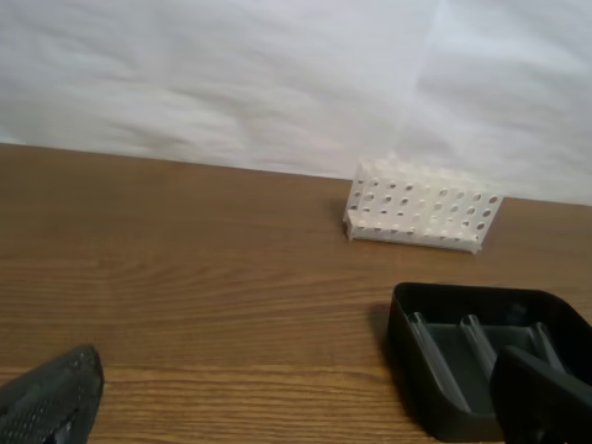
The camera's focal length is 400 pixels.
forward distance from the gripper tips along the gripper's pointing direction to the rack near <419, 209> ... 15 inches
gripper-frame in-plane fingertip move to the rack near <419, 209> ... Right: 6 inches, down: 5 inches
